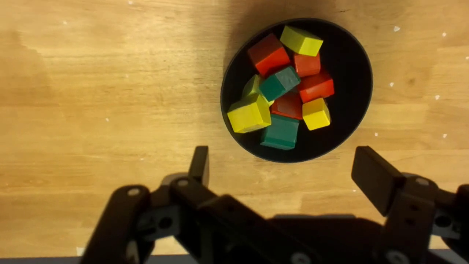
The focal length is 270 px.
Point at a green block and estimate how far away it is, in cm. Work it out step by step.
Location: (280, 82)
Edge pixels: (262, 94), (296, 73)
Span in the image = sqrt((296 - 262)^2 + (94 - 73)^2) = 40 px
Physical span: about 4.6 cm
Depth = focal length * physical span / span in the image = 270 * 4.6 / 40 = 31.1 cm
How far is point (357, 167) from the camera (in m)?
0.158
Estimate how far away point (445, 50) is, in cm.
34.7
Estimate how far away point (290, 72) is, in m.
0.309
